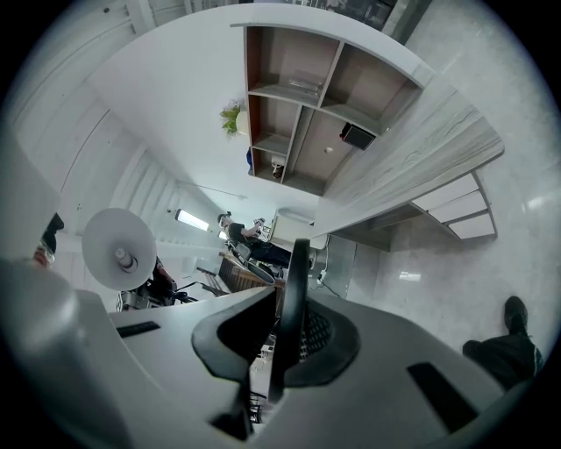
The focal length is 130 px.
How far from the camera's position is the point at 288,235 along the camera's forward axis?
176.0 centimetres

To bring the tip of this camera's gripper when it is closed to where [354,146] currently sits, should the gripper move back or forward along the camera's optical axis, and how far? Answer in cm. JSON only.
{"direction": "forward", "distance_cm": 38.7}

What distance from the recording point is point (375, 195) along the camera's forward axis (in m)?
0.389

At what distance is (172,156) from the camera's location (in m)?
1.273

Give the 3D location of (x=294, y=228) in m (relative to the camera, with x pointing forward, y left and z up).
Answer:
(1.801, -0.200, -0.067)

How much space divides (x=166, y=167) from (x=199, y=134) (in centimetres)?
135.8

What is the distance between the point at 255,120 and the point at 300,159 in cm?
38.6

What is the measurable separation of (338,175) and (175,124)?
4.425 ft

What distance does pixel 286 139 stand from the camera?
70.7 centimetres

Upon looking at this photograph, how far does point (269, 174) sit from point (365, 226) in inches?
33.80

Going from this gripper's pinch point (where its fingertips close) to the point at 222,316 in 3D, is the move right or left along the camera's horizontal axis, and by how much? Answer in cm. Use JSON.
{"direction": "left", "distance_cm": 2.3}

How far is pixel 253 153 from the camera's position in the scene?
75.7cm

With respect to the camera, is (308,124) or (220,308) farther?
(308,124)

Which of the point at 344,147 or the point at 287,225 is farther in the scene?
the point at 287,225

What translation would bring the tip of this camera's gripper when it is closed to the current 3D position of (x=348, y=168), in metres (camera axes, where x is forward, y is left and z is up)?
(0.572, -0.396, 0.366)

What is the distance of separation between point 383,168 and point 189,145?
4.881ft

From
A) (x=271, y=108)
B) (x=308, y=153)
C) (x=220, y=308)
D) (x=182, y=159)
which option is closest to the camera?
(x=220, y=308)

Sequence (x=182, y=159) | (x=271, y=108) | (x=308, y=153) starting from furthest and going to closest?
(x=182, y=159) > (x=308, y=153) > (x=271, y=108)

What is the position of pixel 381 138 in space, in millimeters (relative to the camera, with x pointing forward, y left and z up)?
(388, -394, 329)

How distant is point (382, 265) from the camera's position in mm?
940

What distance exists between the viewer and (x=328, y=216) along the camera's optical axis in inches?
30.89

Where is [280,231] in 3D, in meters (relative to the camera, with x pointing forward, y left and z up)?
(1.757, -0.008, -0.100)

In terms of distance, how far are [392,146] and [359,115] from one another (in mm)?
196

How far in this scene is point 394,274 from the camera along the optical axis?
0.803m

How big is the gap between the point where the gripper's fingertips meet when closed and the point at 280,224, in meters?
1.671

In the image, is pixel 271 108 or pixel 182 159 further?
pixel 182 159

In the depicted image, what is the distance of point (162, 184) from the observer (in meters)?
1.812
